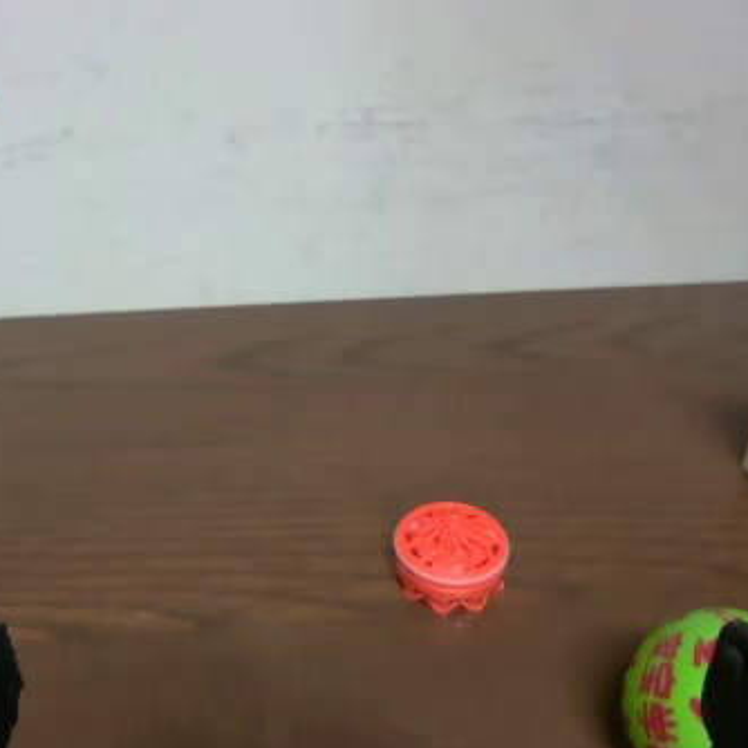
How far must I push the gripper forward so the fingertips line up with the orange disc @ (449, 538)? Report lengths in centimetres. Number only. 20.1
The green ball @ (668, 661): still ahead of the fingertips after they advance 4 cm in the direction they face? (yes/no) Yes.
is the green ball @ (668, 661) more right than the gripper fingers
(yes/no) Yes.
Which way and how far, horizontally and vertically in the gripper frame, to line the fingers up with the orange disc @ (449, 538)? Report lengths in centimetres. right by 4.5; down by 12.9
